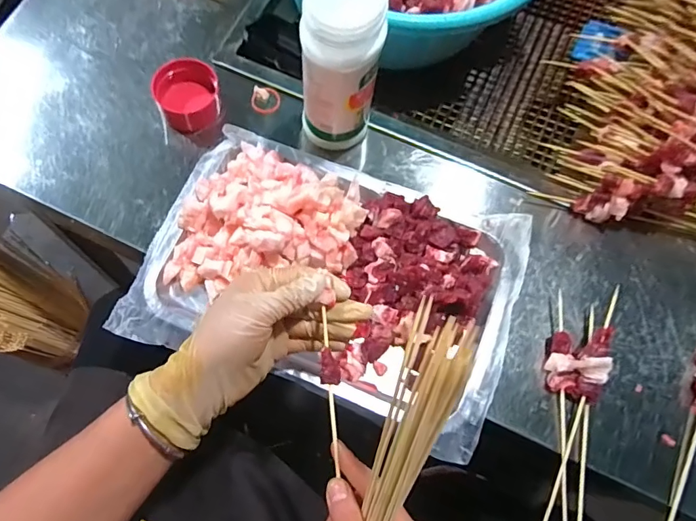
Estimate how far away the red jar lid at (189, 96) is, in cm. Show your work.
Endpoints: (186, 57), (186, 136)
Physical size ≈ 8.1 cm
Size in pixels = 136 - 57 = 79 px
Focal length ≈ 460 px
Depth = focal length * physical size / size in pixels = 460 * 8.1 / 79 = 47.2 cm
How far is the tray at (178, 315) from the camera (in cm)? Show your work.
Endpoints: (166, 215), (507, 347)
Physical size ≈ 32.6 cm
Size in pixels = sqrt((507 - 166)^2 + (347 - 215)^2) = 366 px
Depth = focal length * physical size / size in pixels = 460 * 32.6 / 366 = 41.0 cm
